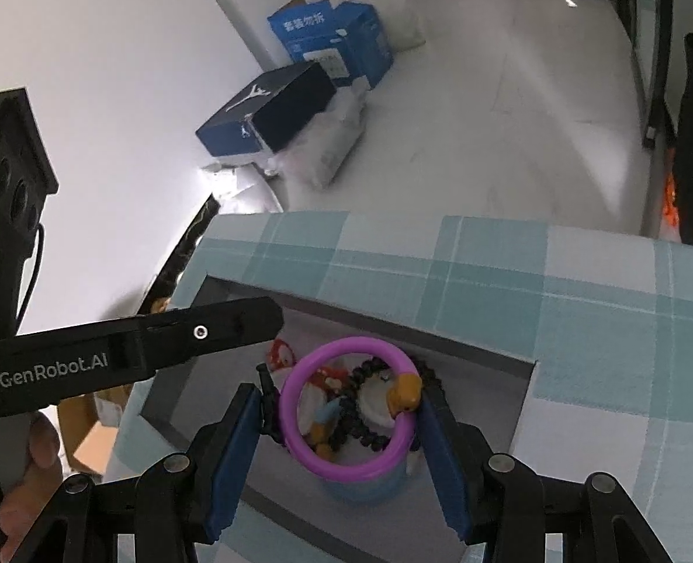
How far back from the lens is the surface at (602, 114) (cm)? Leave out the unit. 74.9
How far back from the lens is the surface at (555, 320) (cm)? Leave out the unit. 17.4
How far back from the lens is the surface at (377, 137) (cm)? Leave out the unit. 99.7
